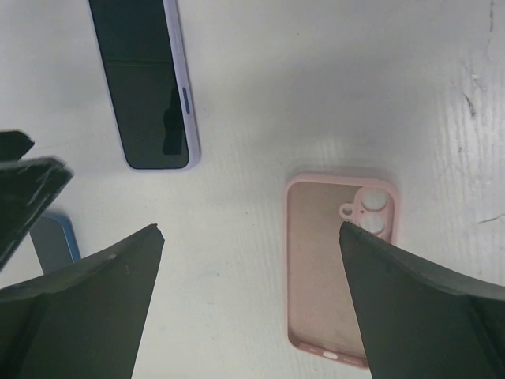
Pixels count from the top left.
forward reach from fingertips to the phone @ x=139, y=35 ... 151mm
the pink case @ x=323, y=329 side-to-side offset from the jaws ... right by 59mm
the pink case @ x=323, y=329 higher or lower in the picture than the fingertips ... lower
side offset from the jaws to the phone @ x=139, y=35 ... left by 83mm
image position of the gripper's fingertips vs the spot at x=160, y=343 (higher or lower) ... higher
